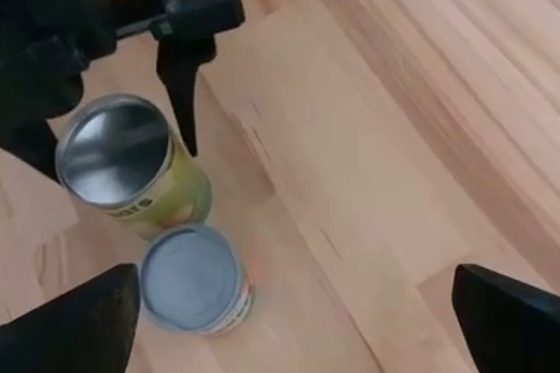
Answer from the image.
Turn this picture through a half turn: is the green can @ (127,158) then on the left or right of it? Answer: right
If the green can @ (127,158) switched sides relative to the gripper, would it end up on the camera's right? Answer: yes
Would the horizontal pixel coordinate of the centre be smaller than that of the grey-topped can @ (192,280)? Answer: no
